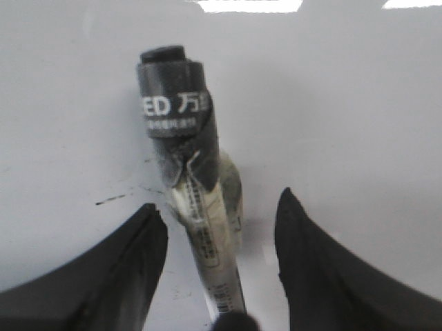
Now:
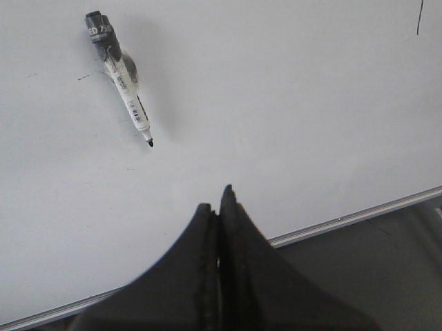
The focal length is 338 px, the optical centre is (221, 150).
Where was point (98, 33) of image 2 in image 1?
[170, 115]
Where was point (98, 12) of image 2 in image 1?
[181, 53]
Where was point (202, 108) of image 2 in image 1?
hidden
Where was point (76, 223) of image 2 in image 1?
out of view
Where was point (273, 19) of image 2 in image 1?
out of view
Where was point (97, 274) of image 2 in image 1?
out of view
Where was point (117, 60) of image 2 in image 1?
[209, 188]
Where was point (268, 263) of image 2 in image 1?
on the gripper
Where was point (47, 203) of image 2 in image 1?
out of view
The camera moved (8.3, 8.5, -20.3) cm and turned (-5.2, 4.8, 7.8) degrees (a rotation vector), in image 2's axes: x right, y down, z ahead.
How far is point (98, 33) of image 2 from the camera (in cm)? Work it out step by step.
Same point in image 1: (170, 115)
Lens distortion: small
Without the rotation = (170, 115) rotated by (5.2, -4.8, -7.8) degrees = (133, 92)
Disparity in y = 92 - 33 = 59 px
Pixels from centre = 92 - 150 = -58 px
Depth = (focal length * move down - pixels from centre * move ahead) / disparity = (338 * 8.5 - (-58) * (-20.3)) / 59 = (2873 - 1177.4) / 59 = 1695.6 / 59 = 28.7 cm
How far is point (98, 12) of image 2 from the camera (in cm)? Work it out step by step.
Same point in image 1: (181, 53)
Lens distortion: small
Without the rotation = (181, 53) rotated by (5.2, -4.8, -7.8) degrees = (135, 26)
Disparity in x = 135 - 98 = 37 px
Pixels from centre = 135 - 221 = -86 px
Depth = (focal length * move right - pixels from centre * move ahead) / disparity = (338 * 8.3 - (-86) * (-20.3)) / 37 = (2805.4 - 1745.8) / 37 = 1059.6 / 37 = 28.6 cm
